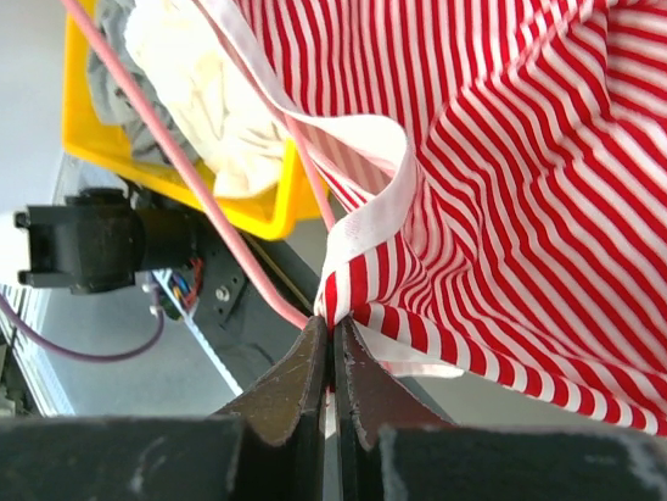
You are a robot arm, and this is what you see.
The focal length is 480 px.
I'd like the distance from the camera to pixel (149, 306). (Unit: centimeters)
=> 57.3 cm
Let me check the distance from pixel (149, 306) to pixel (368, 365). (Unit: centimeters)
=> 52.6 cm
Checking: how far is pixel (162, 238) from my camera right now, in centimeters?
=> 45.1 cm
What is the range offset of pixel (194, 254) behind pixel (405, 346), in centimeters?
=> 32.1 cm
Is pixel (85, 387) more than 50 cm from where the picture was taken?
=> yes
